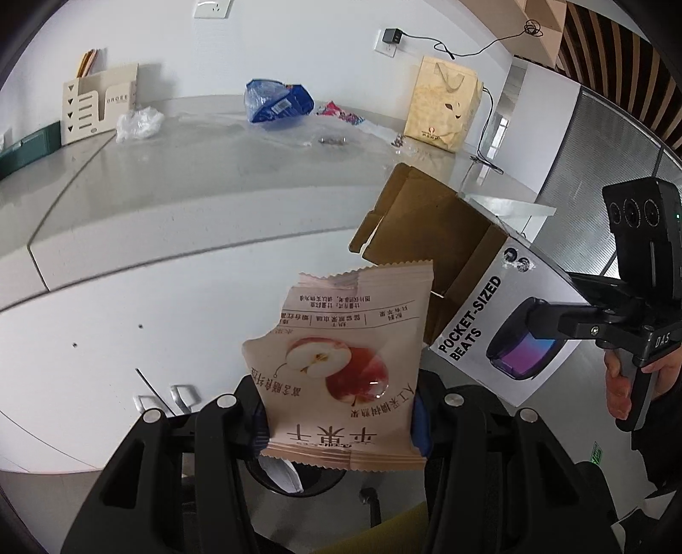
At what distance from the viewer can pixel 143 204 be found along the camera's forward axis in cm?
14.7

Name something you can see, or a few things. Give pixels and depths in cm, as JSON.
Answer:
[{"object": "apple snack wrapper", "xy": [341, 367], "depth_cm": 8.5}]

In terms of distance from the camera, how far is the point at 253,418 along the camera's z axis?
7.1cm

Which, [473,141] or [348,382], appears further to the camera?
[473,141]

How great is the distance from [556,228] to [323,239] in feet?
10.01

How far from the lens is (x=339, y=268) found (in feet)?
1.10

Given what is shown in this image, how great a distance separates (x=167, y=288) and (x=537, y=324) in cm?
28.9

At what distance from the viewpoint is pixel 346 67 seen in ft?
2.12

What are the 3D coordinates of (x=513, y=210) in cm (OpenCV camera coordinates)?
(45.7, -19.3, 56.5)

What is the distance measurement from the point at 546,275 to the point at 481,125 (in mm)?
1421

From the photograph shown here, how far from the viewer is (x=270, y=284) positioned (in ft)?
0.94

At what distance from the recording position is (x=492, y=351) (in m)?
0.14

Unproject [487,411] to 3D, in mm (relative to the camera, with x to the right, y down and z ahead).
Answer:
(49, 43, 70)

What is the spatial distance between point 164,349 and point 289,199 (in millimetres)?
230

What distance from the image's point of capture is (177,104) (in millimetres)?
468

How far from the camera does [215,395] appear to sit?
0.42 meters

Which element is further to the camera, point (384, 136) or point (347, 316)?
point (384, 136)

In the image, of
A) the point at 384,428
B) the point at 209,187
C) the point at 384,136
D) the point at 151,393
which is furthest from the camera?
the point at 384,136
